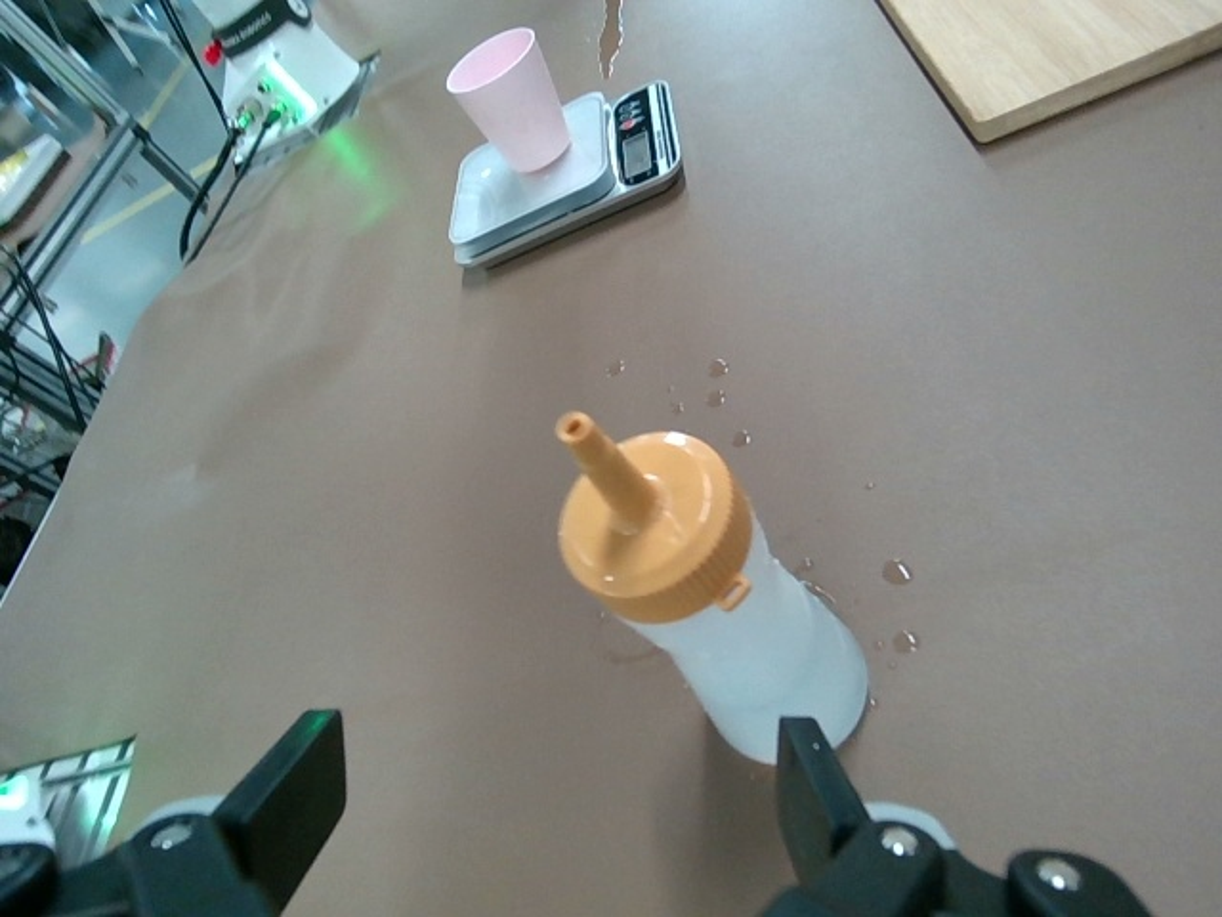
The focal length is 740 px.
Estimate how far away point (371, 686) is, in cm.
42.8
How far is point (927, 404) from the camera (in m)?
0.371
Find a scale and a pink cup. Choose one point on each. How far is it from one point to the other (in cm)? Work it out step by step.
Scale: pixel (621, 161), depth ~ 58.6 cm
Pink cup: pixel (503, 86), depth ~ 53.2 cm
Gap across the image ~ 9.2 cm
Depth gap = 58.6 - 53.2 = 5.4 cm
Straight-line distance = sqrt(gap across the image**2 + depth gap**2) = sqrt(9.2**2 + 5.4**2) = 10.7 cm
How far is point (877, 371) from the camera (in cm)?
39.4
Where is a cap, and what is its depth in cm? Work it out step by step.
Pixel: (655, 516)
Opposite edges: (562, 517), (751, 517)
Size in pixels = 751 - 562 = 189 px
Actual size ~ 5.4 cm
Depth = focal length * actual size / size in pixels = 740 * 5.4 / 189 = 21.1 cm
